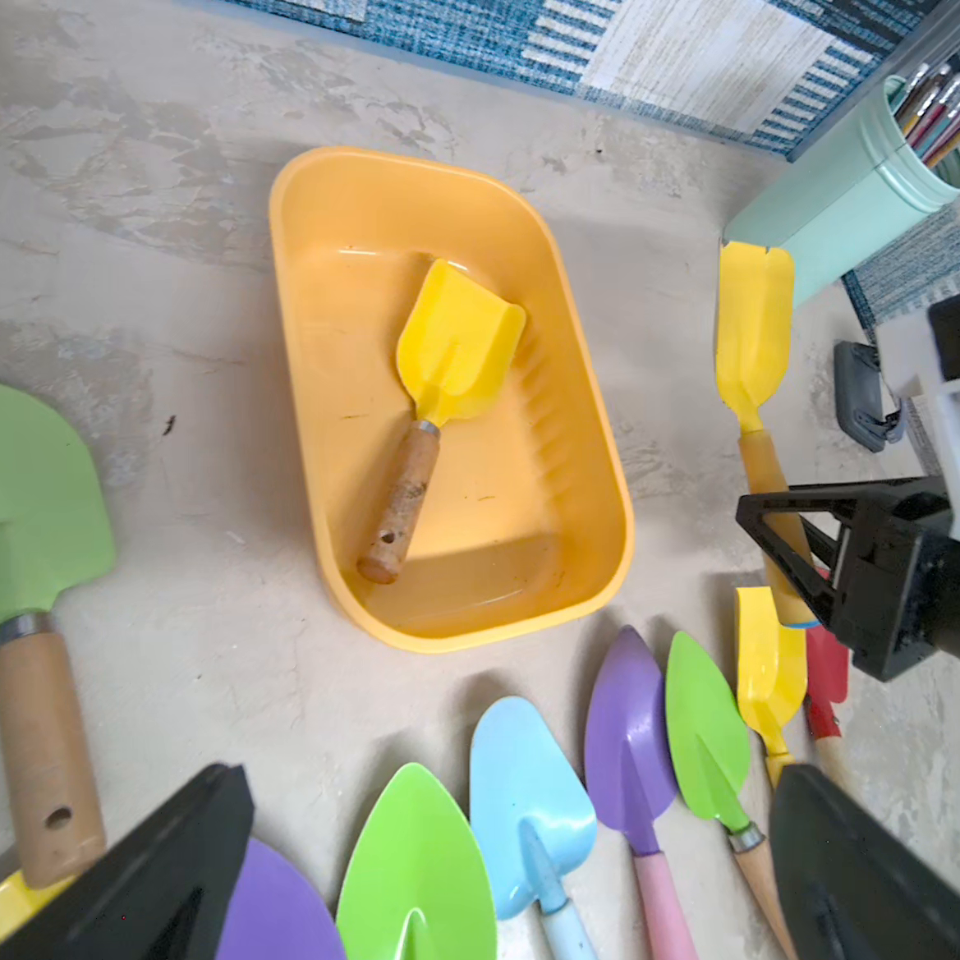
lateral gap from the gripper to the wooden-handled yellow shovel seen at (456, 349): Left: 3.4 cm
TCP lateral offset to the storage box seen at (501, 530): Left: 0.7 cm
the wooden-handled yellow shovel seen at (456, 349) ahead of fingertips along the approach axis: 26.3 cm
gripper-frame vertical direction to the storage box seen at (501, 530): Down
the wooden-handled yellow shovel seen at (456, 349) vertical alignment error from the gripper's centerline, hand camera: Up: 0.4 cm
